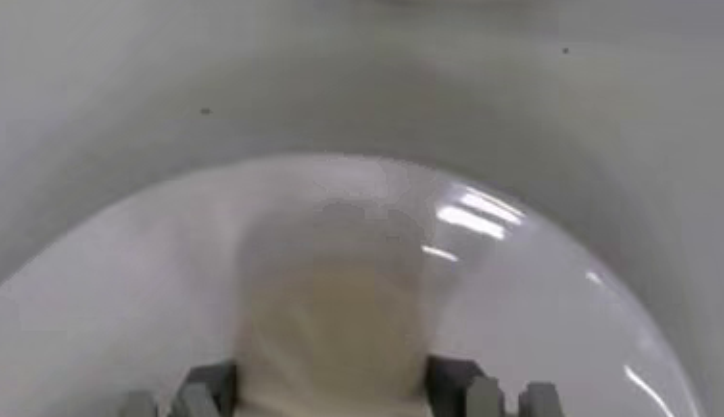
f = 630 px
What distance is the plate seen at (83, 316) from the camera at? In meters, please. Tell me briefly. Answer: Close to 0.212 m.
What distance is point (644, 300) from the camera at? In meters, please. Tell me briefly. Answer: Close to 0.277 m.
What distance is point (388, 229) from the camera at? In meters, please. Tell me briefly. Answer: Close to 0.236 m.
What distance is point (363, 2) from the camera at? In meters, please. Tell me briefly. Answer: Close to 0.262 m.
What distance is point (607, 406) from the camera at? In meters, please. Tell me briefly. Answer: Close to 0.251 m.
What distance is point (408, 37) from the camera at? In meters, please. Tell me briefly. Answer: Close to 0.265 m.
